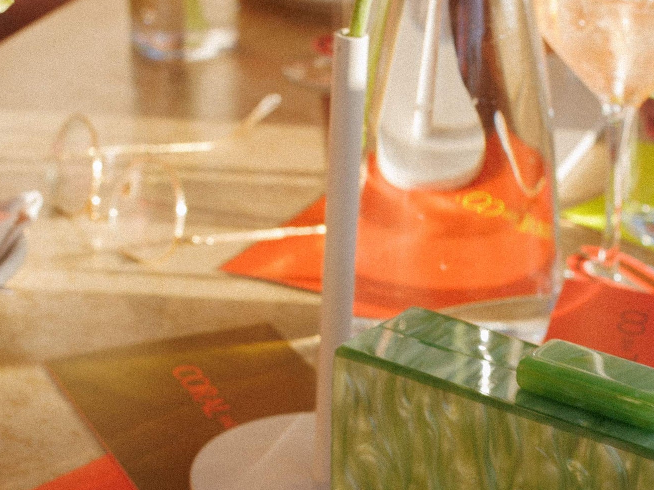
### I'm curious how long the orange card at <431, 240> is.
roughly 5.2 inches

### How far apart, point to point, are the white ceramic object at <296, 446> and the glass carafe at <459, 138>?
roughly 5.3 inches

